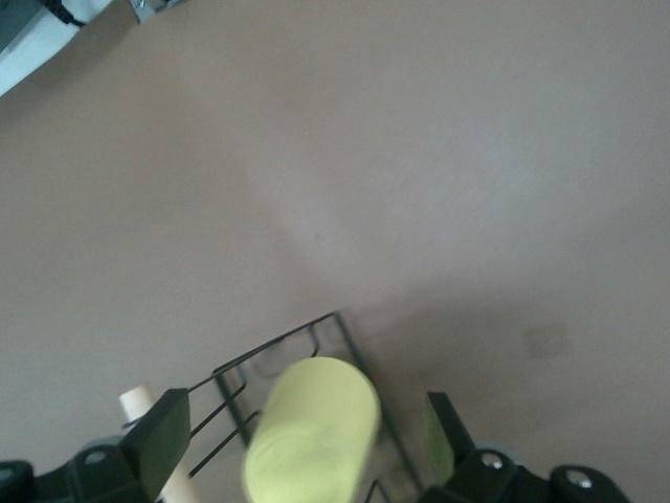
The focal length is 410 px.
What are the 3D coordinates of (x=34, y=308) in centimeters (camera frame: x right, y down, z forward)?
(-32.6, 6.0, 43.0)

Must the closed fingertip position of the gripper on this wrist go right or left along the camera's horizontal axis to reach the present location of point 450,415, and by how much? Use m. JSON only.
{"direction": "right", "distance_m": 0.047}

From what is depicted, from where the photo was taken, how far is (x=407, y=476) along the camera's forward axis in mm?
334

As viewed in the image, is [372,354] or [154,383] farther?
[154,383]

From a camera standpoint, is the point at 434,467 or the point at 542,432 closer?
the point at 434,467

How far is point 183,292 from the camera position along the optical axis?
0.385 metres

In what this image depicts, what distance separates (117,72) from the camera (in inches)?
15.77

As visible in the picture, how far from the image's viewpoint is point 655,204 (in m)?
0.289

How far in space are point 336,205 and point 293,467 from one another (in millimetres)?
215

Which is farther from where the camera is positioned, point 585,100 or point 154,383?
point 154,383

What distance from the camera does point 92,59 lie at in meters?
0.408

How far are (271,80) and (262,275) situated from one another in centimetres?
17.5

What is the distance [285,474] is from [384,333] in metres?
0.170

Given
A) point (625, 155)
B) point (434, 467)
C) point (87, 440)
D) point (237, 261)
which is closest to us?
point (434, 467)

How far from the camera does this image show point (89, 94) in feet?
1.343

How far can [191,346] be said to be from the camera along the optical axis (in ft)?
1.258

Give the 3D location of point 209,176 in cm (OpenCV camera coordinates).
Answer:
(-11.9, -7.1, 37.7)

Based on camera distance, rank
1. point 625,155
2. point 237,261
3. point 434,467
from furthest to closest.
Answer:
point 237,261, point 625,155, point 434,467

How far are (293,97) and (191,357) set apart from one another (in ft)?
0.847

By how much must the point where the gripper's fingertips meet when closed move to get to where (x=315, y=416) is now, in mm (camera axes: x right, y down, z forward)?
(0, 19, 31)

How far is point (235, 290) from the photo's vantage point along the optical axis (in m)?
0.372

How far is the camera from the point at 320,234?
35.1 cm

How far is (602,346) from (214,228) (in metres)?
0.334

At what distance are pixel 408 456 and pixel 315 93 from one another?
1.041 feet

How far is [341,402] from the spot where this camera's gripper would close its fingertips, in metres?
0.050

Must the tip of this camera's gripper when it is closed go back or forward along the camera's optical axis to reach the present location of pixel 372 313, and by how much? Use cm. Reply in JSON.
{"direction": "forward", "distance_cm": 17.7}

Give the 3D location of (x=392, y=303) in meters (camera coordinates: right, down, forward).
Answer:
(0.045, 0.042, 0.337)
